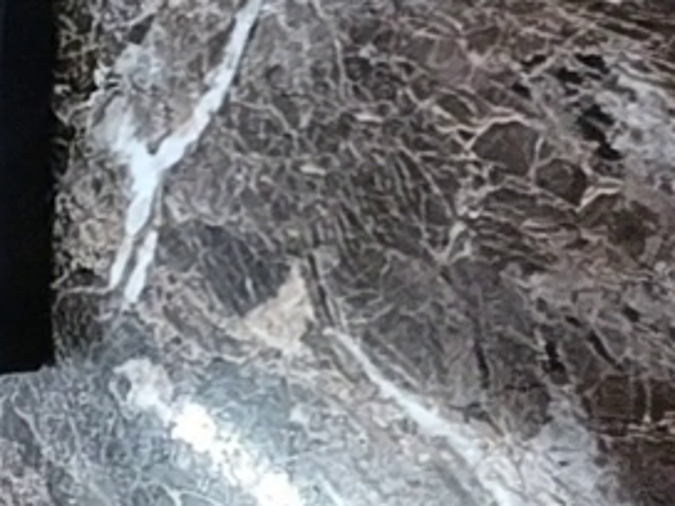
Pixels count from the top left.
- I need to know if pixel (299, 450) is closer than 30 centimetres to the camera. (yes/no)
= yes
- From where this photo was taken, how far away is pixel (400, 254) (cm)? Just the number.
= 13.3
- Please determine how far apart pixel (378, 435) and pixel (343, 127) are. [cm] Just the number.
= 5.0
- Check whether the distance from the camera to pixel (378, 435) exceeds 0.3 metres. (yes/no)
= no
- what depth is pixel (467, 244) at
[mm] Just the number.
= 127
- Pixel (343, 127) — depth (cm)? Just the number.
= 13.7
